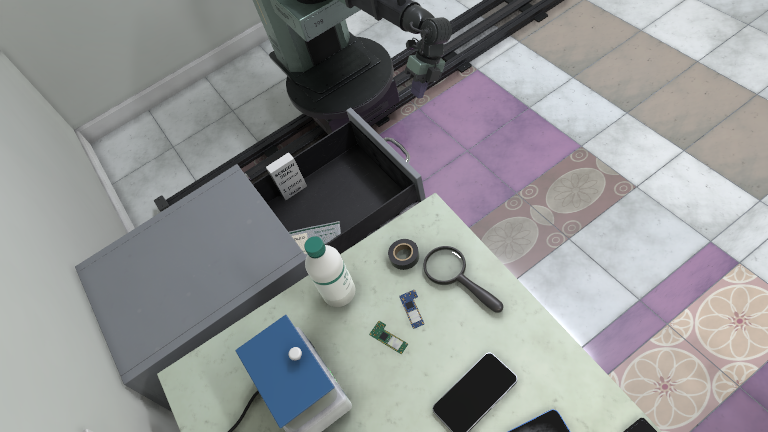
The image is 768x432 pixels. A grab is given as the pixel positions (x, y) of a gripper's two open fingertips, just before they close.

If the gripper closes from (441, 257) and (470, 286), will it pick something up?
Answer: No

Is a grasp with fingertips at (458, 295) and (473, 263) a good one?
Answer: Yes

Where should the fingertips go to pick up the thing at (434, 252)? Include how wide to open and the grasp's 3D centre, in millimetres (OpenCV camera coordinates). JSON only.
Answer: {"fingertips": [[459, 291], [472, 268]], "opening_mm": 56, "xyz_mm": [160, 125, 1128]}

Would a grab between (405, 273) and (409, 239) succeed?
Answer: Yes

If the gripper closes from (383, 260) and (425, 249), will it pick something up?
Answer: Yes

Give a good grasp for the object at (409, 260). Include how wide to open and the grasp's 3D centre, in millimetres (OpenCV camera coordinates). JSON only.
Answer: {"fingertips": [[385, 261], [423, 250]], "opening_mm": 81, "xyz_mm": [42, 82, 1181]}

